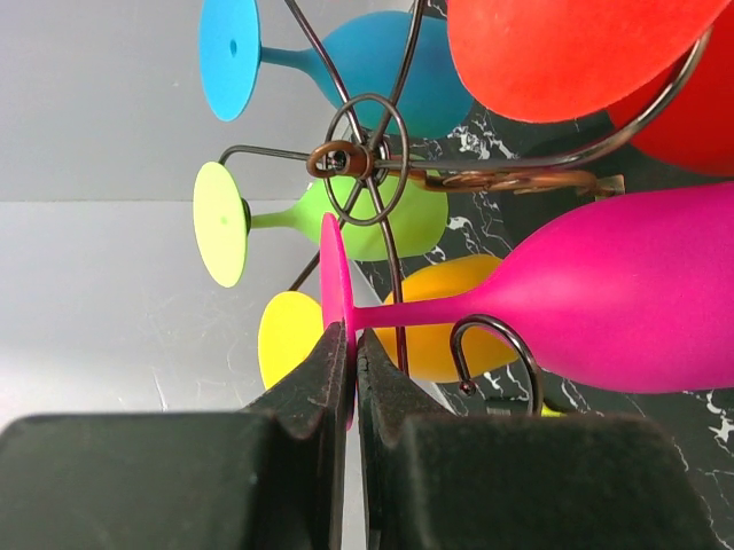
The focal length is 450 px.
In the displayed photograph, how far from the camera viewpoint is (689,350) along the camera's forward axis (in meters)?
0.145

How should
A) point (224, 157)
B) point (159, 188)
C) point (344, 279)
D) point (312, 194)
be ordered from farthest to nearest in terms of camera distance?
point (159, 188) → point (312, 194) → point (224, 157) → point (344, 279)

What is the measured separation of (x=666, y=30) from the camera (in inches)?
3.53

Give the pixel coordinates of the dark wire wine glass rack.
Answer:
(369, 160)

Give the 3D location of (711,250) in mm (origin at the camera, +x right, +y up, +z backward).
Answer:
(112, 9, -141)

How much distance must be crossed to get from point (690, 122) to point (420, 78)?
166mm

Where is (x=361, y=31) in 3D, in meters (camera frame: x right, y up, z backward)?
(0.002, 0.152, -0.276)

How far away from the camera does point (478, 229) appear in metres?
0.526

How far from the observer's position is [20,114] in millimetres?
469

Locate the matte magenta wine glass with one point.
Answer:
(619, 297)

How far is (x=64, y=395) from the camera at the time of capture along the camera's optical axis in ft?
1.390

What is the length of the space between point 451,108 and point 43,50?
16.15 inches

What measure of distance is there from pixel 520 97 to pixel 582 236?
63mm

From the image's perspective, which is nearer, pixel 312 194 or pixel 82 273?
pixel 312 194

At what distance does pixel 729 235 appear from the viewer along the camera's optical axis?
0.467 feet

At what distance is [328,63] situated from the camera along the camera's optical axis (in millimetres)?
208

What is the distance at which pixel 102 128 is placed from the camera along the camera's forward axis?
52.5cm

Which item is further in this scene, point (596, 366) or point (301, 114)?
point (301, 114)

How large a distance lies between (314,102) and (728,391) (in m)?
0.576
